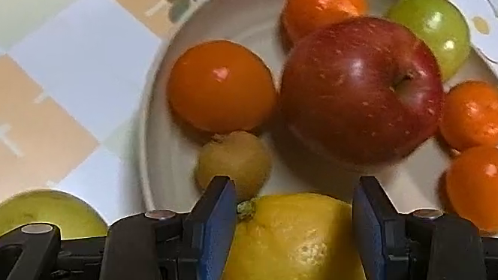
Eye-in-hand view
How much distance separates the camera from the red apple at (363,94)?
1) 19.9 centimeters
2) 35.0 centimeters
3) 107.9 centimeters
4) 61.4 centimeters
1)
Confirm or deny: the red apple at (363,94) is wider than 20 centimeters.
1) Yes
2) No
2)
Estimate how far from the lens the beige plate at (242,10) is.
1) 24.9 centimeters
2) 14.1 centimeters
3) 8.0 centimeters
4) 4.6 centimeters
1)
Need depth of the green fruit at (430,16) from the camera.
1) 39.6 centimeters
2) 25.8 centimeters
2)
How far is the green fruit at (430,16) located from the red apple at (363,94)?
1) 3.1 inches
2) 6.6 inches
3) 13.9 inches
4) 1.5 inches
1)
